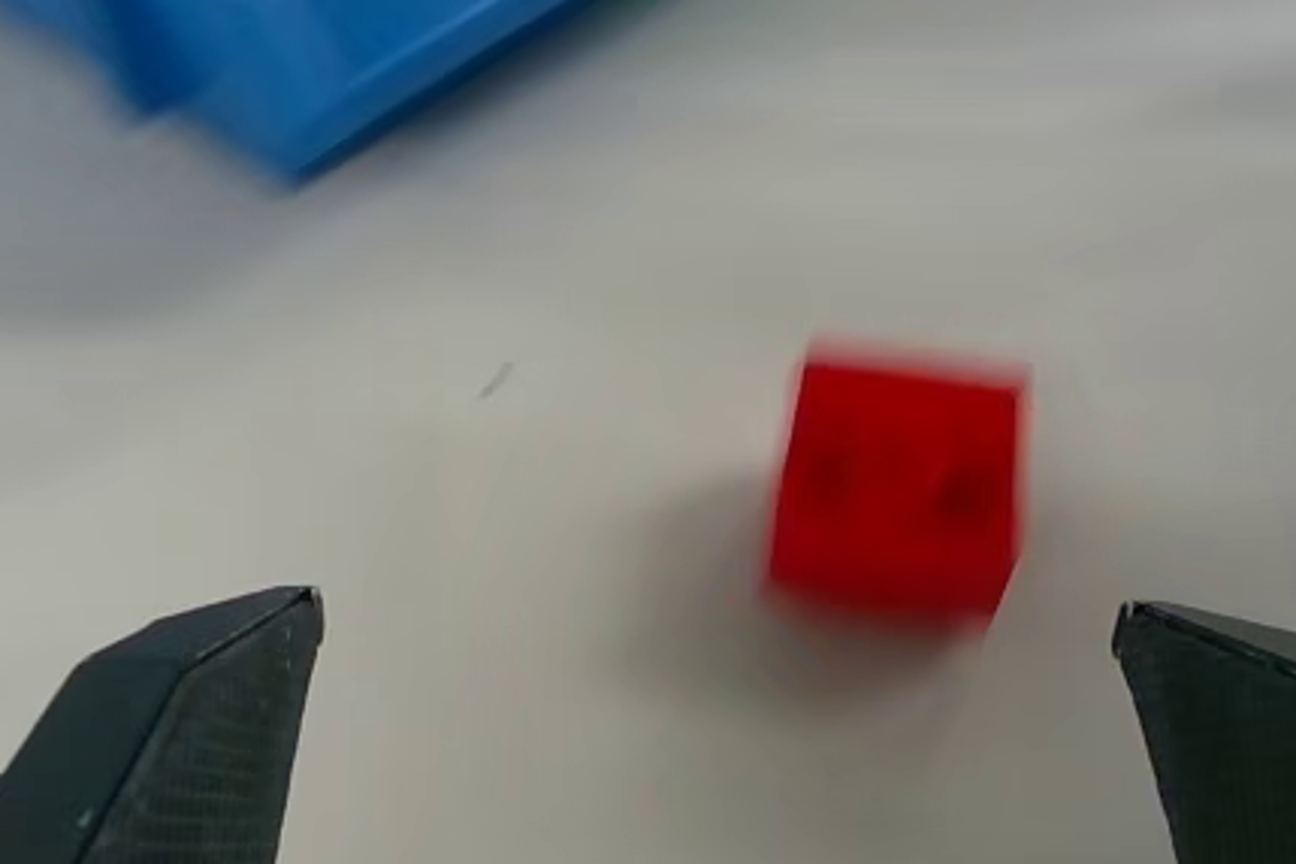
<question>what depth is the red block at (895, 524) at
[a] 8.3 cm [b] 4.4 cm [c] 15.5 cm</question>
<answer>c</answer>
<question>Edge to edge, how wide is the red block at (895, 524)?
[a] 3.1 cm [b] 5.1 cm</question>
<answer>a</answer>
